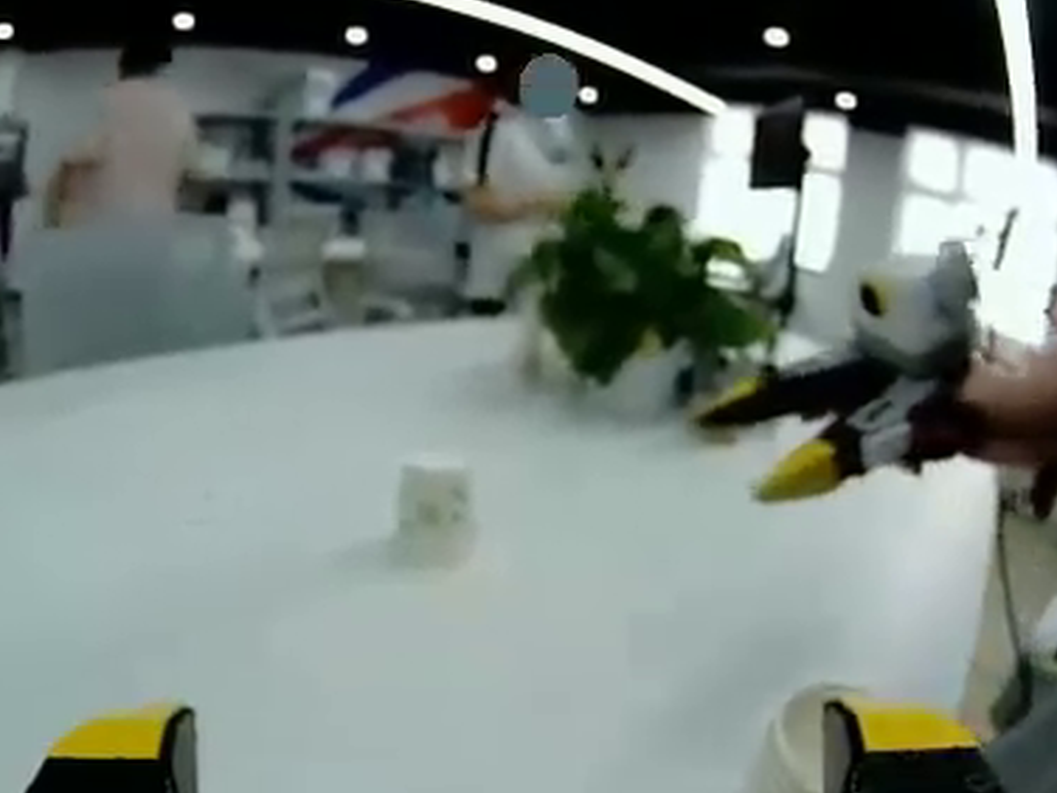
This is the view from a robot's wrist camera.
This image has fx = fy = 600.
With the gripper opened to 40 mm, will the white paper cup at column 431, row 485 fit between the fingers?
no
Out of the white paper cup at column 431, row 485 and the plant at column 625, row 288, which is closer in?
the white paper cup
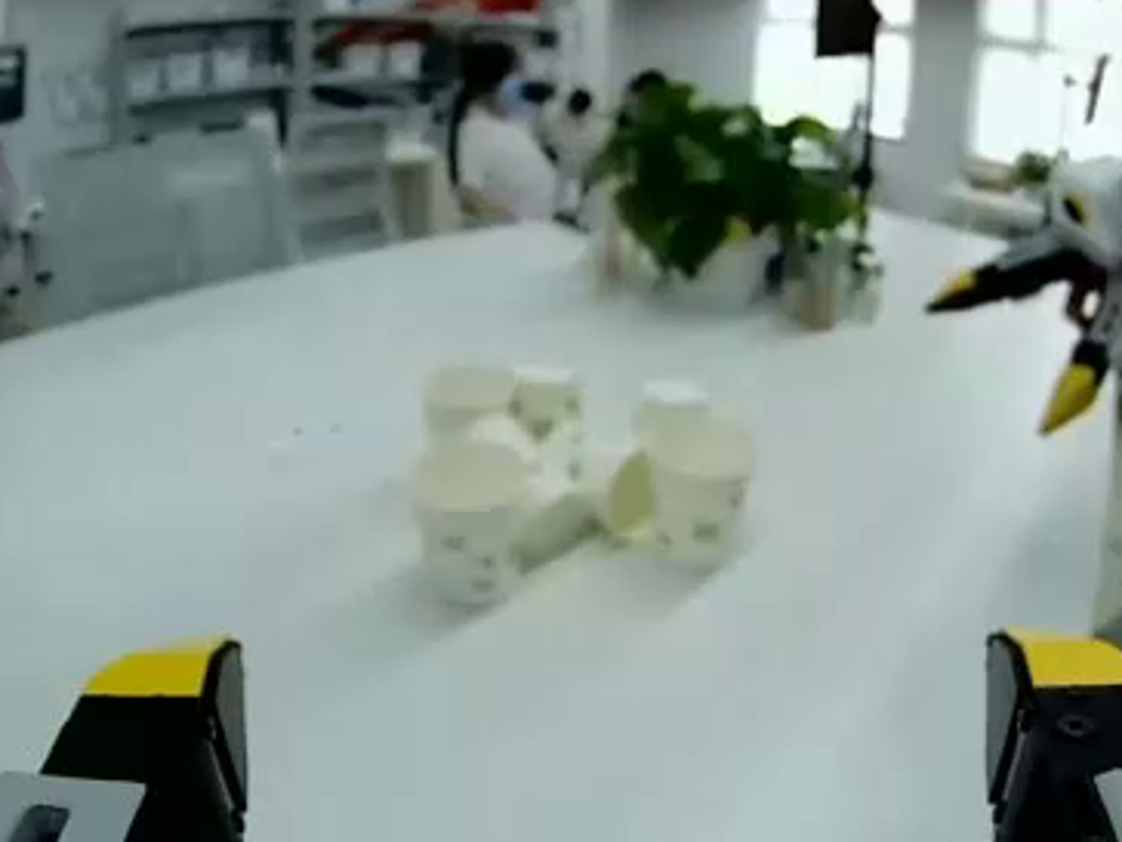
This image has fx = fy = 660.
Out of the white paper cup at column 466, row 488 and the green plant at column 707, row 174, which is closer in?
the white paper cup
